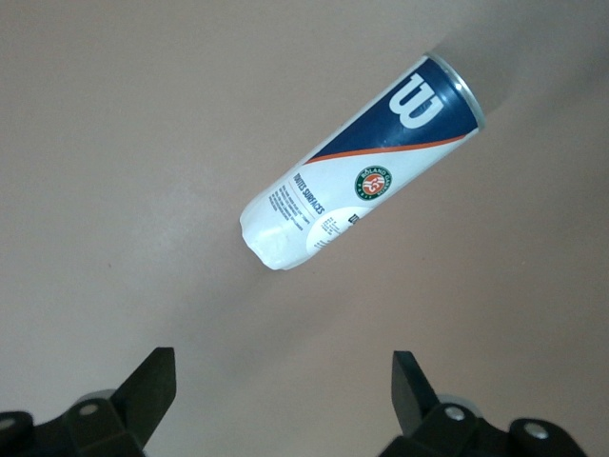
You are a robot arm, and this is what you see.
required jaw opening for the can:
0.067 metres
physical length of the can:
0.206 metres
